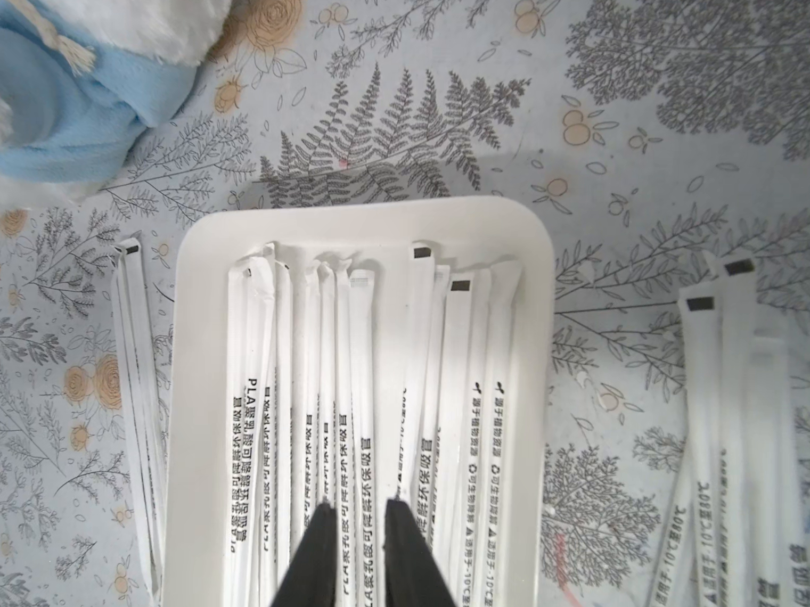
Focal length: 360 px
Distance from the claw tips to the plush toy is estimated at 22 cm.
